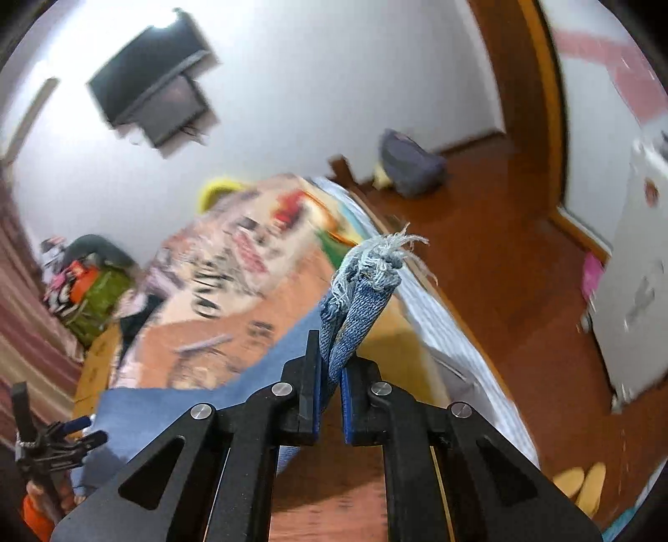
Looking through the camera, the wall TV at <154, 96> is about 914 millimeters away.
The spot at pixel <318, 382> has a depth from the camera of 89 millimeters.
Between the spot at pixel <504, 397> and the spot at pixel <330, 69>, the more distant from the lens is the spot at pixel <330, 69>.
